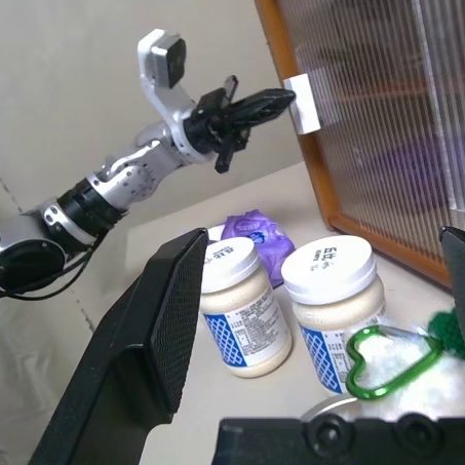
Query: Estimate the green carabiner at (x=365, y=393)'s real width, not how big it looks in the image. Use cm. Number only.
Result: 3.1
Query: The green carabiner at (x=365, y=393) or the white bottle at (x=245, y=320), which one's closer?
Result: green carabiner
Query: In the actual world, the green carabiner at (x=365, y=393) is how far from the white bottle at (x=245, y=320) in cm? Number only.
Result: 15.0
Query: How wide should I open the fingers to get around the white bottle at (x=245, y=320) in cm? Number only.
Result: 5.0
